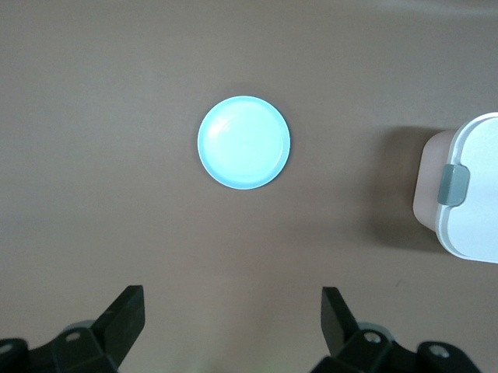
Of the blue plate and the box, which has the smaller depth?
a. the box
b. the blue plate
a

I'm about to grab the blue plate. How wide is it?
a. 393 millimeters
b. 186 millimeters
c. 271 millimeters
d. 128 millimeters
b

